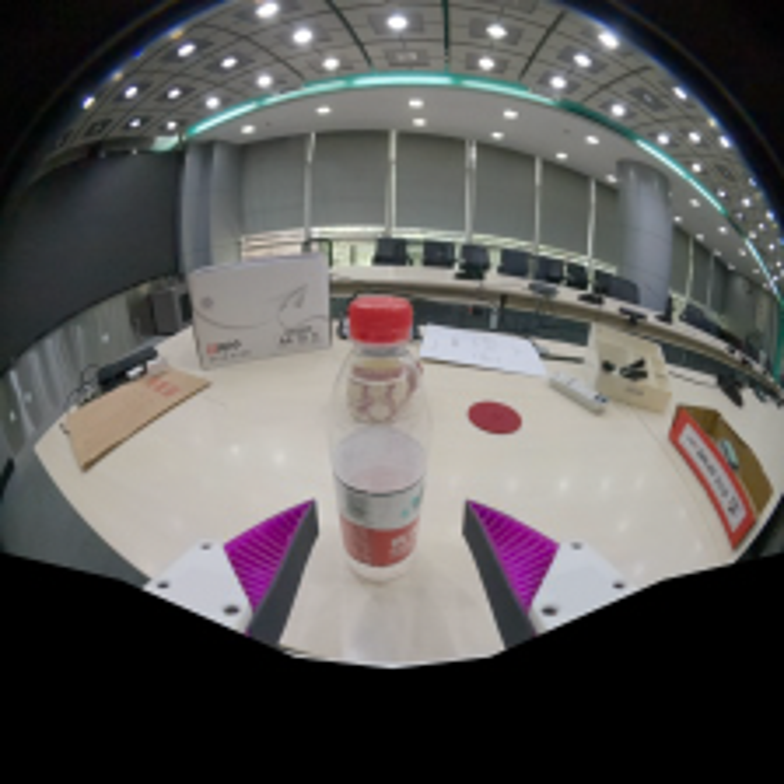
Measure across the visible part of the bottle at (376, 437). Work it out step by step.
Physical size ~ 5.5 cm
Endpoints: (330, 437), (428, 437)
Size in the image = 428 - 330 = 98 px
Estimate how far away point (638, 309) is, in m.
2.02
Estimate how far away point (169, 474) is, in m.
0.31
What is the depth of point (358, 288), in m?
1.82
